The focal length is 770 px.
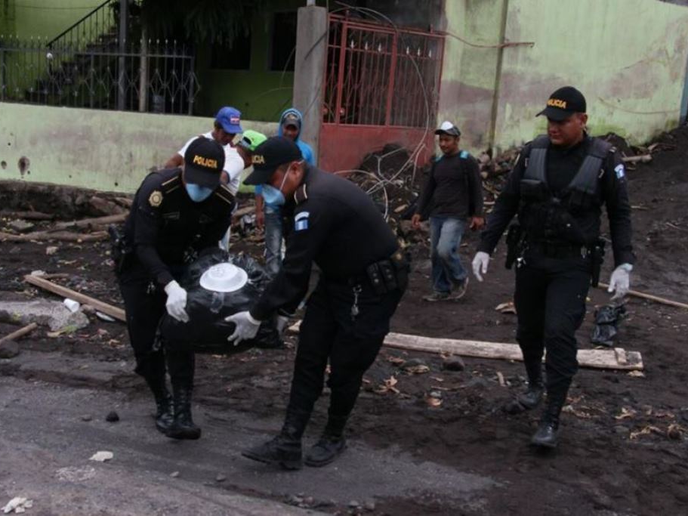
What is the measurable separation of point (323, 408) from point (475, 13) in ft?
26.0

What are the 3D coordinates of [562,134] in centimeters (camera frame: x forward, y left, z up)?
(427, -121, 68)

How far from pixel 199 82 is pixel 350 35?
5502 millimetres

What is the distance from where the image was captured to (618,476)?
4052mm

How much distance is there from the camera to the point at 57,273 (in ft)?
28.5

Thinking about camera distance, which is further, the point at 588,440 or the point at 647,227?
the point at 647,227

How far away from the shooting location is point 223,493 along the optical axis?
12.4 ft

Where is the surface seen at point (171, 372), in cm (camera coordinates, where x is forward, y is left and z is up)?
(435, 97, -64)

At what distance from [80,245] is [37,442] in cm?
612

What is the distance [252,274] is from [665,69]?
12.9m

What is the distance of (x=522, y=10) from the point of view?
1143cm

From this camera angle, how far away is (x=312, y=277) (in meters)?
7.90

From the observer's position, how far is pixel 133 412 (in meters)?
4.85

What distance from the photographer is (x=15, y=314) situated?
6646 millimetres

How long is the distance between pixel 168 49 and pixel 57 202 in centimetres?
294

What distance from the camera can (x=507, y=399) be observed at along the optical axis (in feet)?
16.8

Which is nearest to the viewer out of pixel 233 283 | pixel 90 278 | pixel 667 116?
pixel 233 283

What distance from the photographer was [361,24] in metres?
9.88

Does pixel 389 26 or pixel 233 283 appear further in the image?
pixel 389 26

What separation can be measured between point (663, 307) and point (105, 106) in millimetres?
9142

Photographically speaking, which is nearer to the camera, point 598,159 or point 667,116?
point 598,159

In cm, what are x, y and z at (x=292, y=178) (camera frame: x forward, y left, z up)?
(380, 25, 39)

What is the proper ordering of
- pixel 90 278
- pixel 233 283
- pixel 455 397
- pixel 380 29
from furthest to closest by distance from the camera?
pixel 380 29, pixel 90 278, pixel 455 397, pixel 233 283
